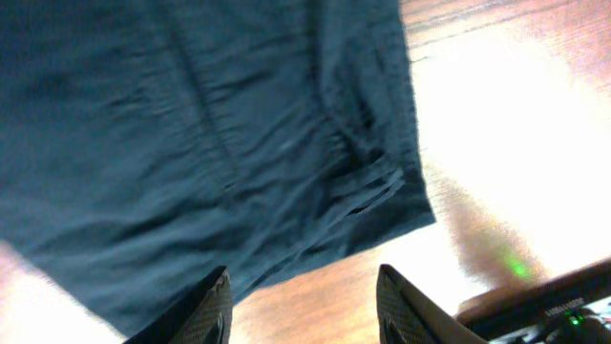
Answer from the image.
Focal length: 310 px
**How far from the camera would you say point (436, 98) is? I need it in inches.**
Roughly 8.5 in.

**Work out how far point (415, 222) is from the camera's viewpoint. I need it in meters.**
It's roughly 0.258 m from the lens.

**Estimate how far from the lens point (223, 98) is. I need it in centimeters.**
It's 19.4 cm away.

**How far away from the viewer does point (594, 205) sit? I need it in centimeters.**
The depth is 29.6 cm.

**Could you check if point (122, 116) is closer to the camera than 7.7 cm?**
No

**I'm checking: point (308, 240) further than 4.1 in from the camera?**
Yes

